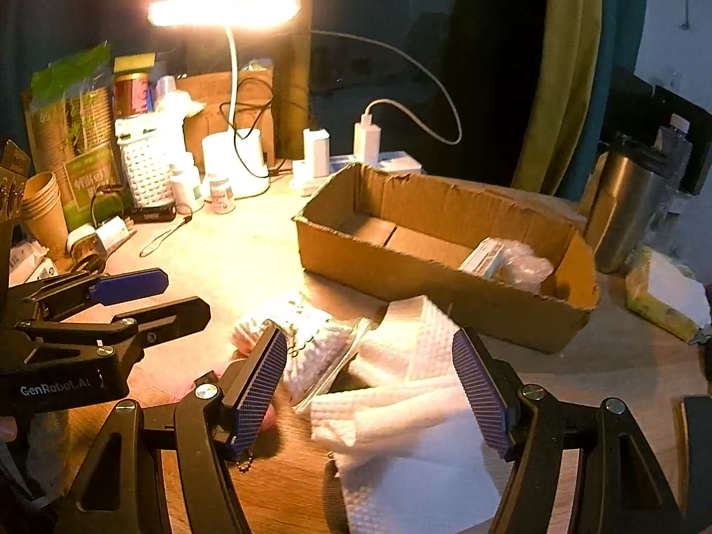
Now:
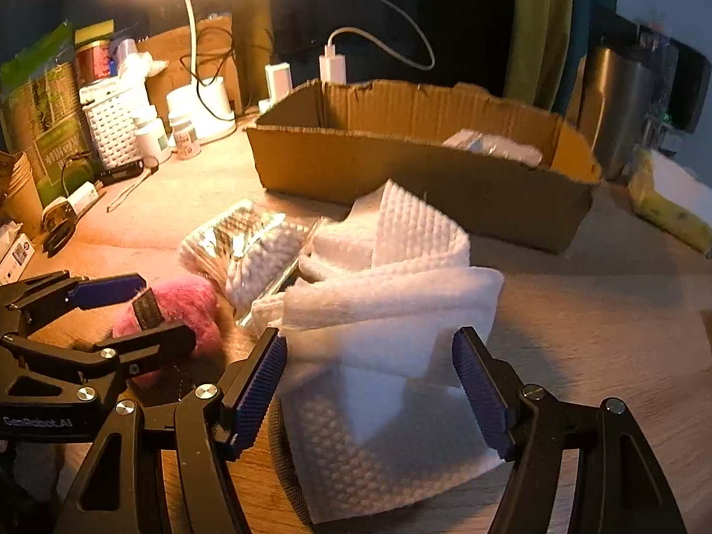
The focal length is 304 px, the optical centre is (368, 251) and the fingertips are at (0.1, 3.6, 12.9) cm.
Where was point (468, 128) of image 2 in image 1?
[492, 233]
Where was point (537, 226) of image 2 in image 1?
[539, 335]
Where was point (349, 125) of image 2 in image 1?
[382, 209]
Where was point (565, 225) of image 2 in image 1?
[563, 336]
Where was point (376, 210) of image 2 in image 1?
[411, 321]
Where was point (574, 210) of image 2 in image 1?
[571, 329]
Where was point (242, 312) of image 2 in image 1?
[297, 399]
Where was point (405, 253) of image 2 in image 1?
[435, 365]
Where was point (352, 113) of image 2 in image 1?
[387, 199]
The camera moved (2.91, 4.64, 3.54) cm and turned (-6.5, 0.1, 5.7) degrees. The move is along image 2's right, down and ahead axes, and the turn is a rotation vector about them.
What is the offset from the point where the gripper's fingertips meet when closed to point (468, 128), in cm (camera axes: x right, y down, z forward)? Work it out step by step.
In image 1: (492, 233)
Lens distortion: too large to triangulate
Depth: about 26.4 cm
Right of the camera: about 9.6 cm
Down from the camera: about -11.9 cm
From the fingertips = (right, down, depth) - fingertips = (9.6, -11.9, 26.4) - (0.1, 3.6, 12.9) = (9.5, -15.5, 13.5) cm
If I closed now, would that point be between the fingertips? no
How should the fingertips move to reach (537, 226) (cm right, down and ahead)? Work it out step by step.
In image 1: (539, 335)
Lens distortion: too large to triangulate
Depth: about 18.0 cm
Right of the camera: about 11.3 cm
Down from the camera: about -1.7 cm
From the fingertips = (right, down, depth) - fingertips = (11.3, -1.7, 18.0) - (0.1, 3.6, 12.9) = (11.2, -5.3, 5.1) cm
If I closed now, would that point be between the fingertips? no
